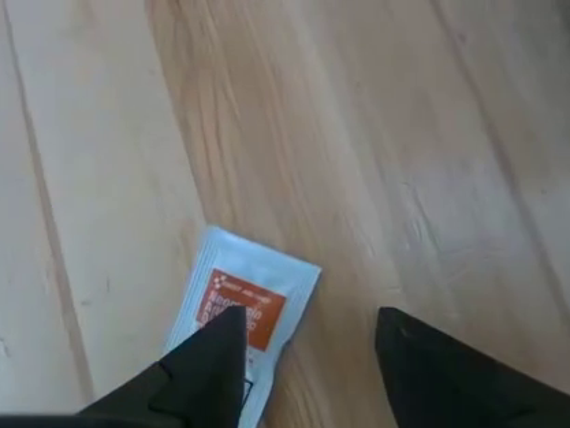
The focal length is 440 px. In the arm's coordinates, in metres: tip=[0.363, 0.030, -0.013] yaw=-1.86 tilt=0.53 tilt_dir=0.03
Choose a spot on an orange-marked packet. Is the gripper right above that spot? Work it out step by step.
Orange-marked packet: at (265, 316)
Going straight down, the gripper lands at: (315, 323)
Error right in the image ≈ -0.012 m
Error up in the image ≈ 0.002 m
Image right, in the arm's axes = (cos(yaw), sin(yaw)) = (cos(-1.86), sin(-1.86)) = (-0.285, -0.958)
Image up, in the arm's axes = (-sin(yaw), cos(yaw)) = (0.958, -0.285)
Move = error right × image right + error up × image up = -0.012 × (-0.285, -0.958) + 0.002 × (0.958, -0.285) = (0.005, 0.011) m
New position = tip + move = (0.363, 0.030) + (0.005, 0.011) = (0.368, 0.041) m
Length of the move = √(0.005² + 0.011²) = 0.012 m
Lined up (within 0.02 m)? 0.012 < 0.02, so yes
